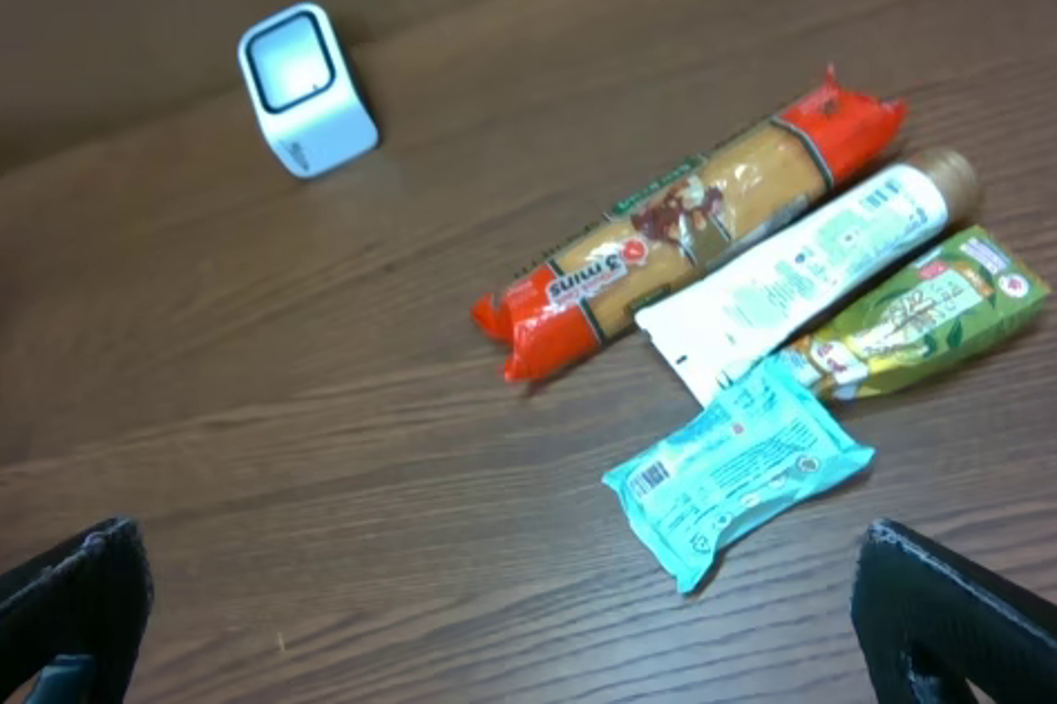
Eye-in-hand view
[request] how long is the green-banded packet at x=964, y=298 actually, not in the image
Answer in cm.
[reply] My estimate is 12.9 centimeters.
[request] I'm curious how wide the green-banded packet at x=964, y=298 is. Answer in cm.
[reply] I'd estimate 5.7 centimeters.
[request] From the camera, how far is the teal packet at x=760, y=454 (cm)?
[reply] 39.9 centimeters.
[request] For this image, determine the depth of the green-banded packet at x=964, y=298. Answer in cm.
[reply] Maybe 38.7 centimeters.
